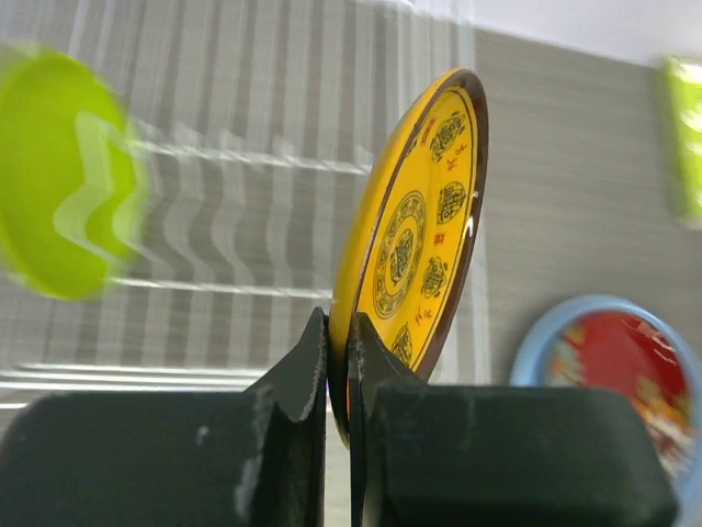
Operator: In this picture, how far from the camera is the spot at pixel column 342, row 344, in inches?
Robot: 4.6 in, roughly.
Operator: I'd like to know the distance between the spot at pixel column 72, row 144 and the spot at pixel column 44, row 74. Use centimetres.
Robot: It comes to 4.3 cm.
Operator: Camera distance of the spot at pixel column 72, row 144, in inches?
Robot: Looks like 10.8 in.
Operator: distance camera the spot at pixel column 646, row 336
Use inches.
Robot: The spot at pixel column 646, row 336 sits about 15.7 in away.
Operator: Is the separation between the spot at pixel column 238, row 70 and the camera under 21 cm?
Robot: No.
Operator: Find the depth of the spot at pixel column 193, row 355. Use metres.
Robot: I'd say 0.332 m.
